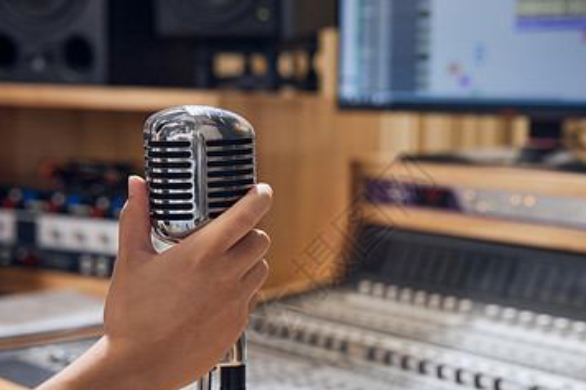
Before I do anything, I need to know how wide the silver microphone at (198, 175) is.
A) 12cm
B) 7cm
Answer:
B
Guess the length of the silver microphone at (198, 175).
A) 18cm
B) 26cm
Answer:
A
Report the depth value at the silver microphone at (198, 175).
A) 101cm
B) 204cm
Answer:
A
